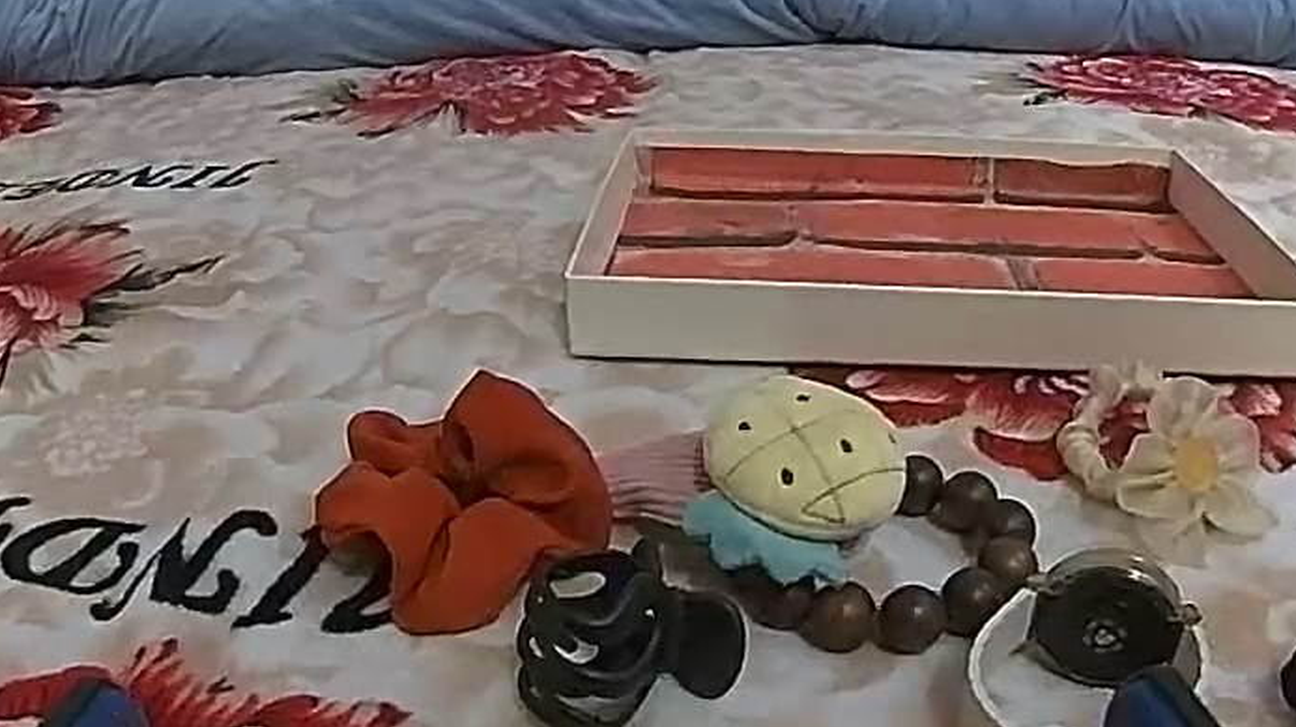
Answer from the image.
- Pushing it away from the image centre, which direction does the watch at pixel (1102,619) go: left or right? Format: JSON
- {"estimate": "right"}
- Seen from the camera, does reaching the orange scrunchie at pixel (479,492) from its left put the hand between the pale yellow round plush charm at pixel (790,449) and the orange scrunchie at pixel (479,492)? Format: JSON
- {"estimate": "no"}
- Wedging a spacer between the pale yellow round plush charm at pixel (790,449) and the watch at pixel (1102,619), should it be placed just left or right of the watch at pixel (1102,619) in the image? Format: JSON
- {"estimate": "left"}
